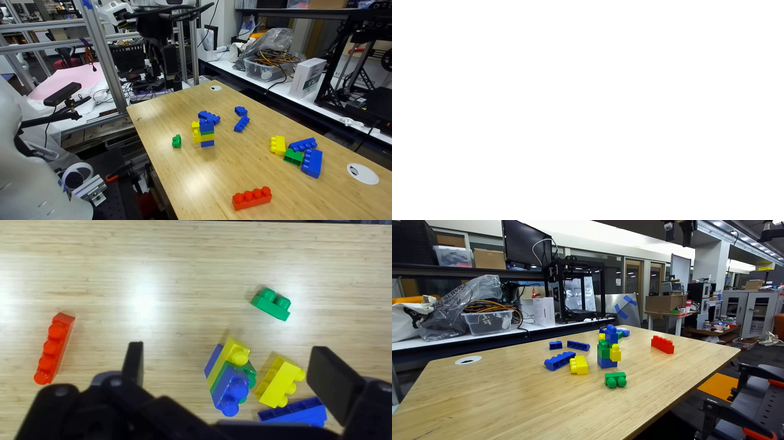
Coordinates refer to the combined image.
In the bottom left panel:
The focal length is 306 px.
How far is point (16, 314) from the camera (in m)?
0.562
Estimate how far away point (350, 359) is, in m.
0.609
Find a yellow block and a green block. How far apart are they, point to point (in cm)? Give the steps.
Yellow block: at (279, 383), depth ≈ 58.2 cm
Green block: at (270, 306), depth ≈ 53.5 cm
Offset across the image ≈ 15.0 cm
Depth offset = 58.2 - 53.5 = 4.7 cm
Straight-line distance = √(offset across the image² + depth offset²) = √(15.0² + 4.7²) = 15.7 cm
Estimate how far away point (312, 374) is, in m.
0.156
